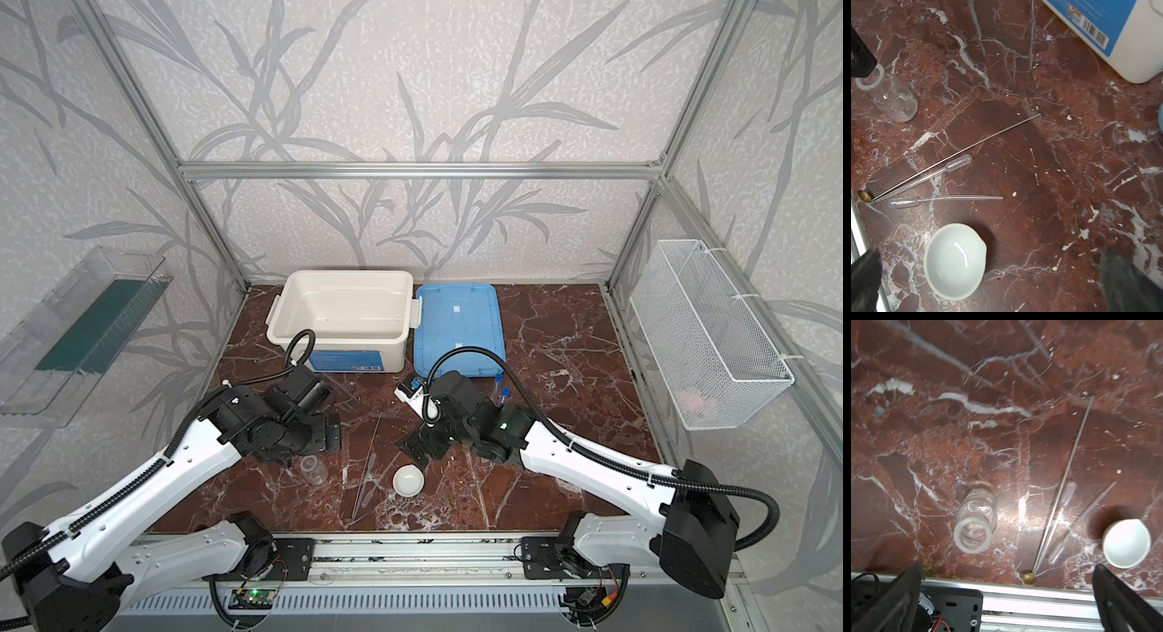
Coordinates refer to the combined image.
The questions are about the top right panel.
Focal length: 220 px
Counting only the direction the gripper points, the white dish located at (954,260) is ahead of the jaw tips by 3.6 inches.
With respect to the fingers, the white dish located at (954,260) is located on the left.
